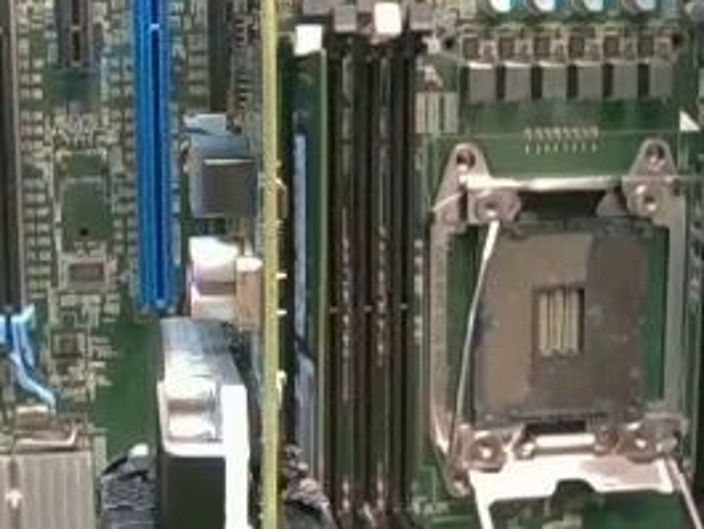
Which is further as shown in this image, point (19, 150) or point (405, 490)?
point (405, 490)

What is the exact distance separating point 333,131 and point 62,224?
0.258 feet

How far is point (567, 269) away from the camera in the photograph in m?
0.32

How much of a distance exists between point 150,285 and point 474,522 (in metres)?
0.12

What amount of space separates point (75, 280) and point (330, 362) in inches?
2.98

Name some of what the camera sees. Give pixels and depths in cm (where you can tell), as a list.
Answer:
- processor socket (559, 322): 31.9 cm
- gpu (205, 455)
- motherboard (54, 203): 27.7 cm

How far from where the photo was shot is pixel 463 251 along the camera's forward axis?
308mm

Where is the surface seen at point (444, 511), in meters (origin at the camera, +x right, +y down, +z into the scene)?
(0.026, 0.072, 0.321)

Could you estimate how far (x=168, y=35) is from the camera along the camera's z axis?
0.27 m

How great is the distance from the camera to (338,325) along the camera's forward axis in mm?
300

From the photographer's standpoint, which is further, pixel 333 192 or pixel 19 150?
pixel 333 192

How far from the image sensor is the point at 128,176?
0.28 m

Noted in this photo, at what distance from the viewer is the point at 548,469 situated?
0.32m

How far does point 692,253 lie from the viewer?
0.33 m

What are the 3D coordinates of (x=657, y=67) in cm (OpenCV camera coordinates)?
(8.4, -5.5, 30.8)

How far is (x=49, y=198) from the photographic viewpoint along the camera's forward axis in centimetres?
27.7

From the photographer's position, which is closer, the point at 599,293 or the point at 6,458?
the point at 6,458

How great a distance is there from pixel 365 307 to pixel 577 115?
0.266ft
